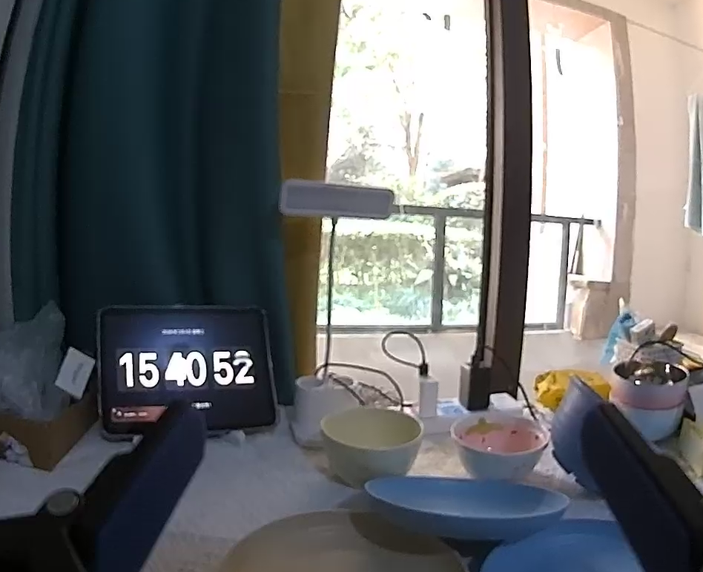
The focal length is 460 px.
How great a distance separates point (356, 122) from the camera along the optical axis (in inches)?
83.37

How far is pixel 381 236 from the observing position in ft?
7.415

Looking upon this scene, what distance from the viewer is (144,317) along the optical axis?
0.587m

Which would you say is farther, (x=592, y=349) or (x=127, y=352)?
(x=592, y=349)

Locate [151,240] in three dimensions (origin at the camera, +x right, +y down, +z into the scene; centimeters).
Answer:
(-29.0, -6.4, 61.2)

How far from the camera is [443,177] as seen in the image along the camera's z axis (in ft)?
7.321

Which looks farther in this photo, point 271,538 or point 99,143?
point 99,143

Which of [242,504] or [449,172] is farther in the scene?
[449,172]

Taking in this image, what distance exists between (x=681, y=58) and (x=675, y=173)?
0.796 meters

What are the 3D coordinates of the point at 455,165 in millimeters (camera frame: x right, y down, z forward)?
(528, -616, 2230)

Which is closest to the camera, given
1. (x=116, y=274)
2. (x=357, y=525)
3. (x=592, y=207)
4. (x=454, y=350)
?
(x=357, y=525)

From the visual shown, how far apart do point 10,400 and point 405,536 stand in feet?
1.478

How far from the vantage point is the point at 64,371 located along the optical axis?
1.488 feet

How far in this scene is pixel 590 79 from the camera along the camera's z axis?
2.257m

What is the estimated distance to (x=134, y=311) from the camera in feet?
1.913

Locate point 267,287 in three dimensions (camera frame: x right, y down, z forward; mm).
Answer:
(-121, 2, 646)

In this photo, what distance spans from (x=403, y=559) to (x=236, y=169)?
1.688 ft

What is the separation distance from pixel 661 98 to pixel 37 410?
305.8 centimetres

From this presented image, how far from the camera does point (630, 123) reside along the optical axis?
6.981 ft

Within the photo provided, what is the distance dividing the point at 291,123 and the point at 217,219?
17.0 centimetres

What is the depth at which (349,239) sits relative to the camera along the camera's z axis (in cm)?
224.8

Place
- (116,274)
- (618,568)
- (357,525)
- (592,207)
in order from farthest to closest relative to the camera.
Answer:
(592,207) → (116,274) → (357,525) → (618,568)

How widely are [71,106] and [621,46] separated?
9.046ft
